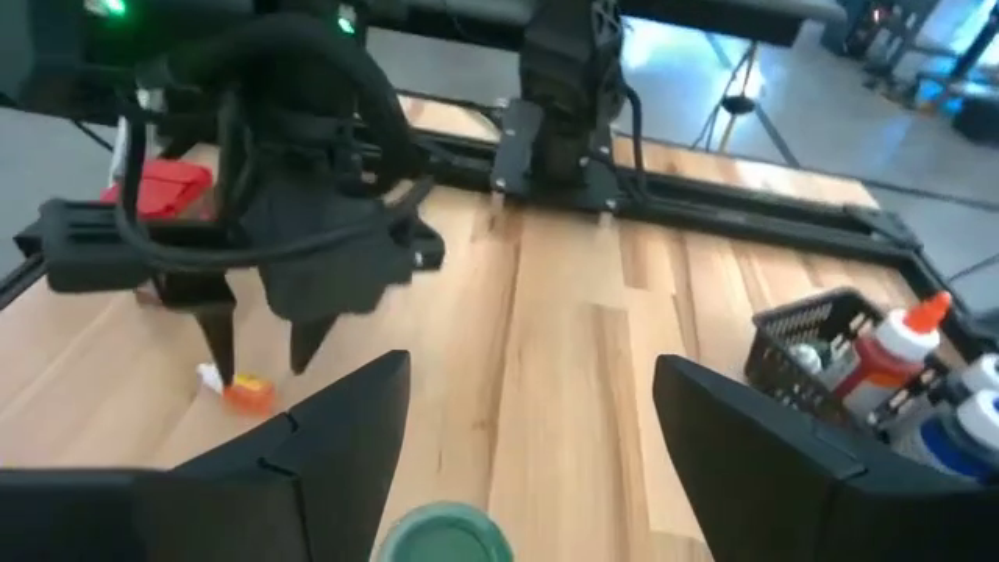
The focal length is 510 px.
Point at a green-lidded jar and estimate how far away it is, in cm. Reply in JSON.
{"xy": [445, 531], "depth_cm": 16.8}
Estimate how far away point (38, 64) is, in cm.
14.4
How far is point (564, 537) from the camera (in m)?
0.274
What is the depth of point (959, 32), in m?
3.701
